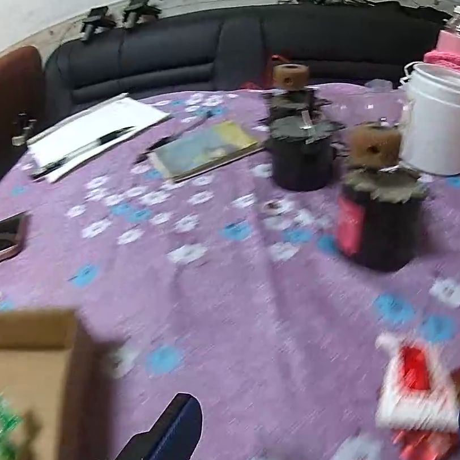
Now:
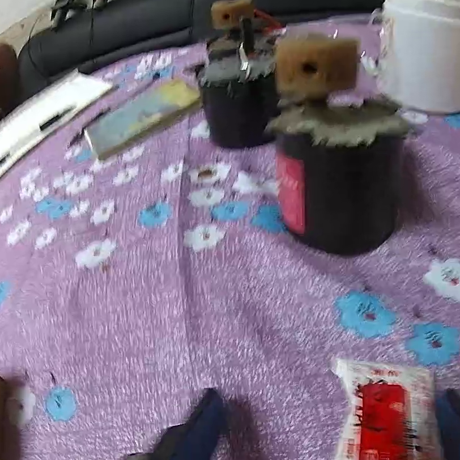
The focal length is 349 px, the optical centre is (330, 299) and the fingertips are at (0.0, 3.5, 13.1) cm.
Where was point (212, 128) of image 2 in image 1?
[275, 172]
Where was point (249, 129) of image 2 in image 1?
[304, 177]
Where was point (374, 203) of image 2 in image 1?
[400, 239]
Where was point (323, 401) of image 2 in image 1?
[372, 357]
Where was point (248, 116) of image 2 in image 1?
[304, 167]
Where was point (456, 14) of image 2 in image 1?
out of view
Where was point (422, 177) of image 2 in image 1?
[431, 223]
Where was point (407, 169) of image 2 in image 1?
[422, 218]
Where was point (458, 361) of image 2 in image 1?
[453, 340]
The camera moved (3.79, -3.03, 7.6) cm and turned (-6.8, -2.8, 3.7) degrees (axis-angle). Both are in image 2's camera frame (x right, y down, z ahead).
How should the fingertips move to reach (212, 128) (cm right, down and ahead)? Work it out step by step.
Match in image 1: (275, 172)
Lens distortion: too large to triangulate
Depth by eye ≈ 20.9 cm
Right of the camera ≈ -8.1 cm
Down from the camera ≈ -11.7 cm
Offset = (right, down, depth) - fingertips = (-8.1, -11.7, 20.9) - (0.0, 3.5, 13.1) = (-8.1, -15.2, 7.8) cm
Is that point where the fingertips would close? no
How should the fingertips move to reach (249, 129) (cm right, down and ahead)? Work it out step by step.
Match in image 1: (304, 177)
Lens distortion: too large to triangulate
Depth by eye ≈ 20.3 cm
Right of the camera ≈ -5.2 cm
Down from the camera ≈ -11.0 cm
Offset = (right, down, depth) - fingertips = (-5.2, -11.0, 20.3) - (0.0, 3.5, 13.1) = (-5.2, -14.5, 7.2) cm
Is that point where the fingertips would close? no
